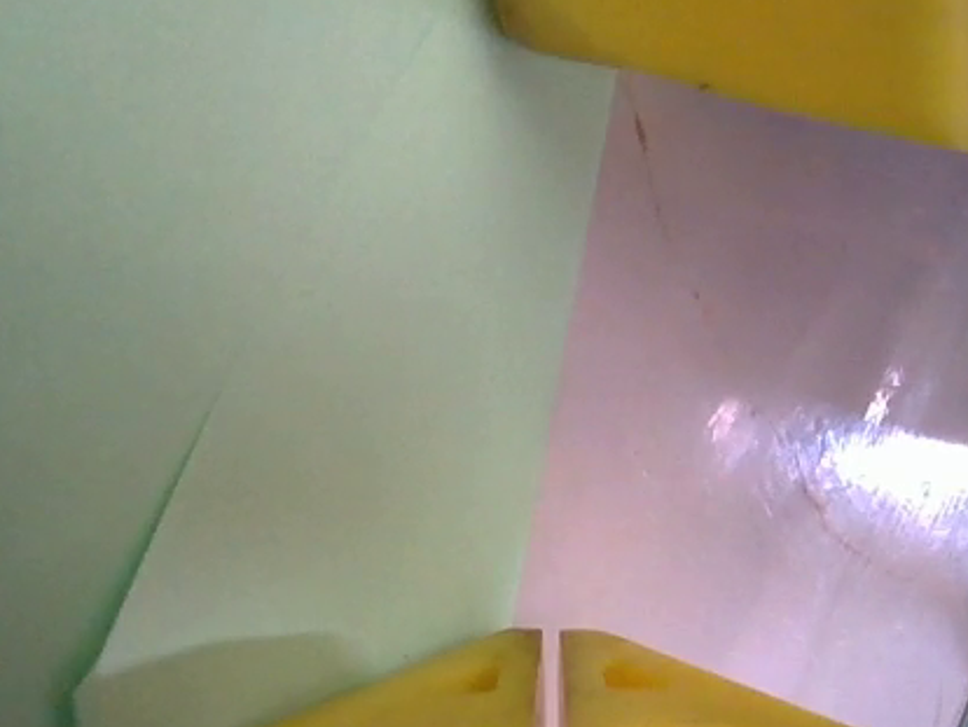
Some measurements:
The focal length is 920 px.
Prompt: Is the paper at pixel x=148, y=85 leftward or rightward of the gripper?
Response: left

